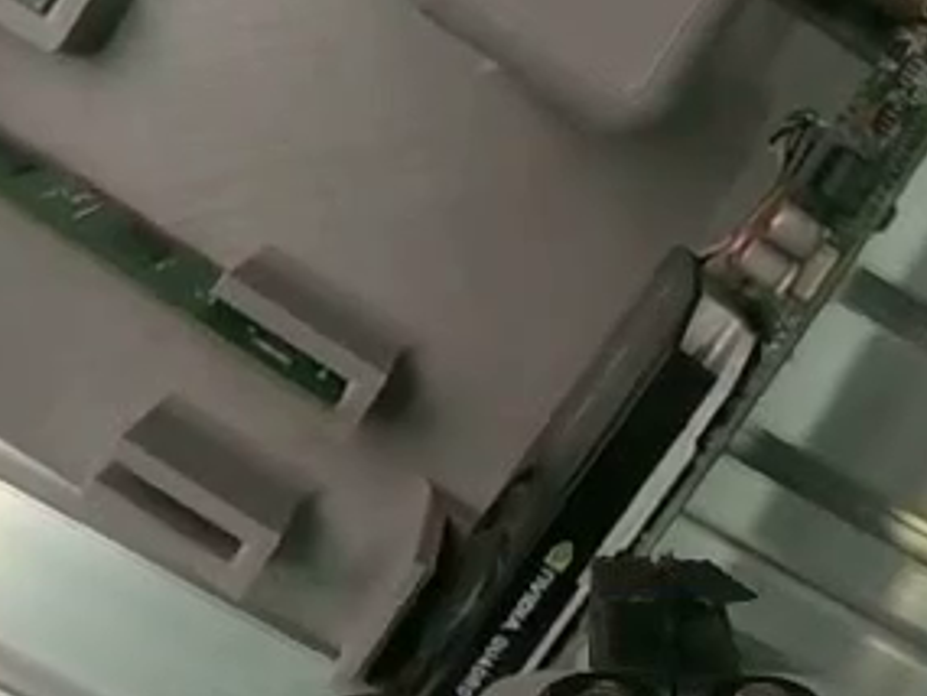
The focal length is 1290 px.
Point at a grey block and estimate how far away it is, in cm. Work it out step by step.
Pixel: (187, 489)
Opposite edges: (118, 448), (280, 545)
Span in pixels = √((280 − 118)² + (545 − 448)²) = 189 px
Actual span ≈ 3.4 cm
Distance from the camera = focal length × actual span ÷ span in pixels = 1290 × 3.4 ÷ 189 = 23.2 cm
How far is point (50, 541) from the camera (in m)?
0.265
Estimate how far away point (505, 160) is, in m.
0.255
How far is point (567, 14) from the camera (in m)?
0.115
